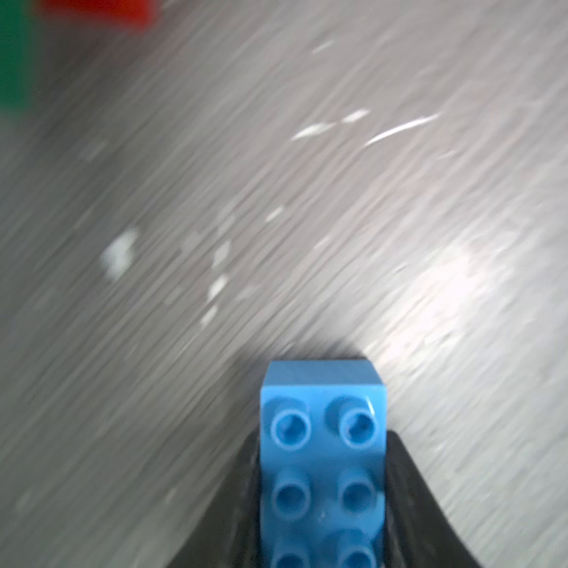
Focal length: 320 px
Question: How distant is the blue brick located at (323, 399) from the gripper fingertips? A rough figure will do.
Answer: 3 centimeters

